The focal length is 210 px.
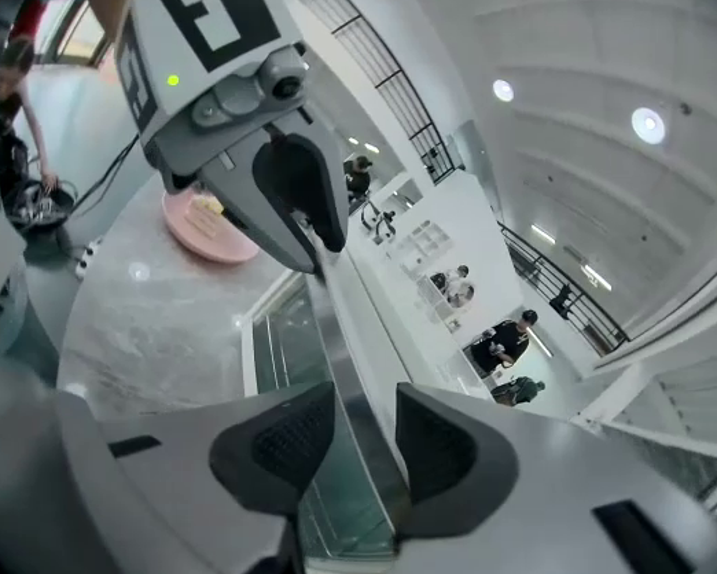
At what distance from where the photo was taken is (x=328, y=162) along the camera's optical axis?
0.14 m

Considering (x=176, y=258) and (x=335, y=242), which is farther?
(x=176, y=258)

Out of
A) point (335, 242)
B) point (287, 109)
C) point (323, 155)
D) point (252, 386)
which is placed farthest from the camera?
point (252, 386)

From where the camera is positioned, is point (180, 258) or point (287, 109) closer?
point (287, 109)

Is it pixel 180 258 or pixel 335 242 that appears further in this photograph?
pixel 180 258

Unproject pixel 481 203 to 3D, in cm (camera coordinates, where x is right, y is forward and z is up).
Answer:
(245.3, 358.2, 166.7)

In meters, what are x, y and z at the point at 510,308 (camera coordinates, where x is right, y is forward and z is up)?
(2.538, 2.977, -0.370)

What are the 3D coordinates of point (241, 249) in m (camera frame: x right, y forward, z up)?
(-0.271, 0.440, 0.086)

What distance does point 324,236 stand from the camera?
0.17m

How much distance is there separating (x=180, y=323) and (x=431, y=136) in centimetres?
566.5

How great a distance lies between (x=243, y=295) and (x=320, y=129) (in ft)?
1.18

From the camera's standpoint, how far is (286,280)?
27.7 cm

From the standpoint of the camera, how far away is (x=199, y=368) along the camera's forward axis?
0.24m

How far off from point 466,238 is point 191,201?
13.195 feet

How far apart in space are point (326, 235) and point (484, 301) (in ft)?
12.22

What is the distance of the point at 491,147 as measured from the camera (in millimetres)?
4106

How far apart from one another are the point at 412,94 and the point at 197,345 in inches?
210.20

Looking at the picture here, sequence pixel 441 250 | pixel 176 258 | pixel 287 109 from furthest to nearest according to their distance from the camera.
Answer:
pixel 441 250 → pixel 176 258 → pixel 287 109

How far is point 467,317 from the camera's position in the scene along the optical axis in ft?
10.66

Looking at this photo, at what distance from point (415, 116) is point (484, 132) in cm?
189.2

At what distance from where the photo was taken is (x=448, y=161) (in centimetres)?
462.3

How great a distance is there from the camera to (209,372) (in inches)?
9.74

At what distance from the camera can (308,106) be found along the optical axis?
11.9 centimetres
